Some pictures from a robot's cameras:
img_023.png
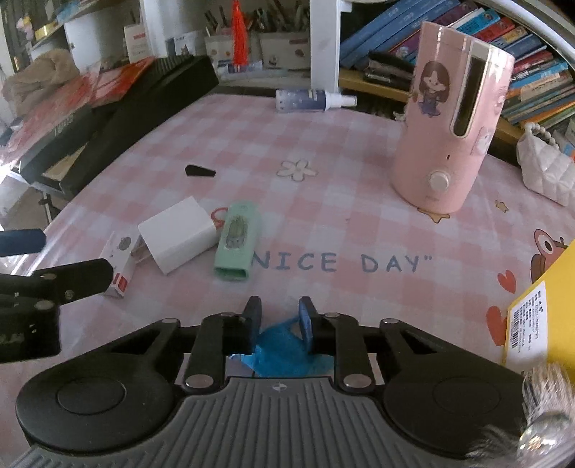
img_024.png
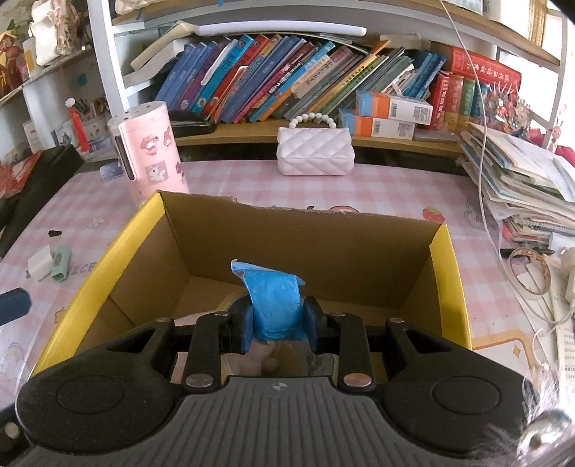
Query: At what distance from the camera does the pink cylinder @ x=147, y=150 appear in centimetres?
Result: 28.8 cm
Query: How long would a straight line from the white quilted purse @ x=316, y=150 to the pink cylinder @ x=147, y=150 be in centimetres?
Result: 25.0 cm
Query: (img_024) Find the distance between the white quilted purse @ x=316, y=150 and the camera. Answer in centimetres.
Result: 40.3 cm
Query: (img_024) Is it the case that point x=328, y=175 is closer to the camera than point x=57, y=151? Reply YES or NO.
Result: YES
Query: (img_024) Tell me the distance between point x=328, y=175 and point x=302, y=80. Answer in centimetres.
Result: 20.4 cm
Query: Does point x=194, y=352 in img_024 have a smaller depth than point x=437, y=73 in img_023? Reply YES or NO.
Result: YES
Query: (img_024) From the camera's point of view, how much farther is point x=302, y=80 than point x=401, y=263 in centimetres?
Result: 25.2 cm
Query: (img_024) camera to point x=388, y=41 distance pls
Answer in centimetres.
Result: 35.8 cm
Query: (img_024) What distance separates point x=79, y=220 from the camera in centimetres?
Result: 39.3 cm
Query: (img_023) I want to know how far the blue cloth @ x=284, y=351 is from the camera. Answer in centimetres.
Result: 13.6 cm
